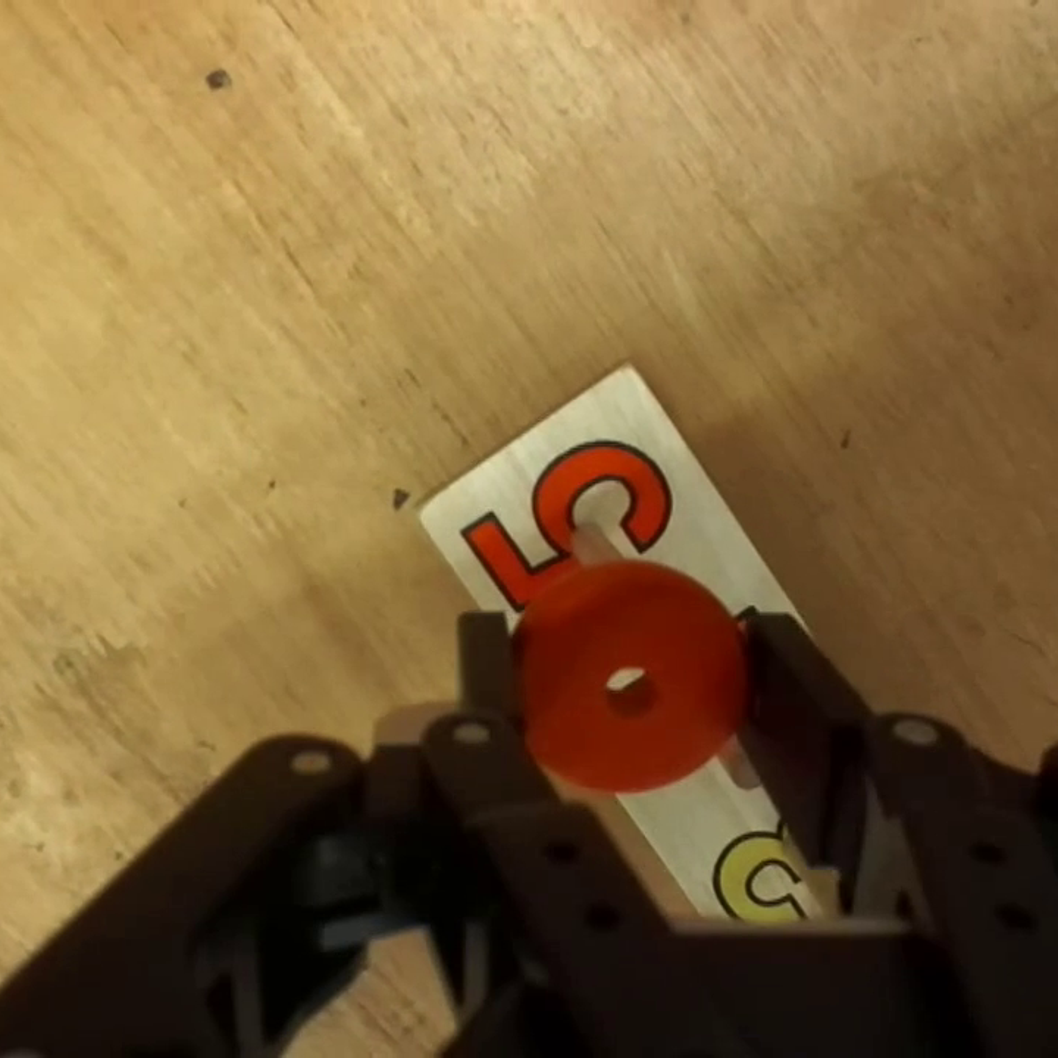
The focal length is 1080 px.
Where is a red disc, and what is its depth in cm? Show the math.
Location: (607, 617)
Edges: (517, 621), (733, 734)
Span in the image = √((733 − 517)² + (734 − 621)²) = 244 px
Physical span ≈ 3.7 cm
Depth = focal length × physical span / span in the image = 1080 × 3.7 / 244 = 16.4 cm
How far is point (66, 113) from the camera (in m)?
0.22
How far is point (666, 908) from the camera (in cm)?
24.9
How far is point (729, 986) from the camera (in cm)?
8.8
